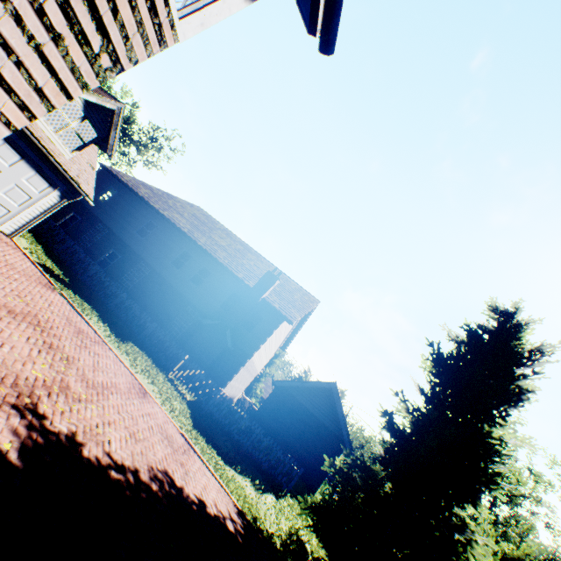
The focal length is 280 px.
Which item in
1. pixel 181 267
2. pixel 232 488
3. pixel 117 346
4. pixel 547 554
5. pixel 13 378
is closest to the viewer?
pixel 13 378

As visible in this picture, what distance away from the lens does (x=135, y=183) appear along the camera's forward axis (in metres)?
24.0

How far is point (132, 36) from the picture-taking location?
2.78 m

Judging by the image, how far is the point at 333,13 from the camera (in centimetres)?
379

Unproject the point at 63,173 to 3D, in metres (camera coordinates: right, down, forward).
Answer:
(-9.00, -4.42, 11.64)

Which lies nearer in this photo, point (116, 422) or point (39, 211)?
point (116, 422)

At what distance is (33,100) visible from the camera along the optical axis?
98.5 inches

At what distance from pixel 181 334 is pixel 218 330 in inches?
102

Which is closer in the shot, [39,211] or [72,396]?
[72,396]

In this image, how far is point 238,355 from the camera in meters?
18.0

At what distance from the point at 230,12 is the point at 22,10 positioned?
2.21 meters

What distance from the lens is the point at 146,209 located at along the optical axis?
73.2ft

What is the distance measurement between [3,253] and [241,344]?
40.1ft

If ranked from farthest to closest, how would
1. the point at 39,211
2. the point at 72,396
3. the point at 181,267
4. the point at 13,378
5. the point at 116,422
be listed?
the point at 181,267 > the point at 39,211 > the point at 116,422 > the point at 72,396 > the point at 13,378

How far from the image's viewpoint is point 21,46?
224cm

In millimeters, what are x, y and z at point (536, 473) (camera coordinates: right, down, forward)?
(27479, 20715, 30062)

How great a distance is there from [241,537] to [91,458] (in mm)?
5307

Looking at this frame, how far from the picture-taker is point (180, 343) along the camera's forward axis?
59.8 feet

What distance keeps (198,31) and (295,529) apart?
15820 mm

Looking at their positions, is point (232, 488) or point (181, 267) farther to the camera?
point (181, 267)

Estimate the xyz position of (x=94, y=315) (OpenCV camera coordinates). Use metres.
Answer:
(-8.30, 1.54, 12.50)

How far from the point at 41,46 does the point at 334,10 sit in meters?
3.49

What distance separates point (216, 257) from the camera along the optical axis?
20578 mm
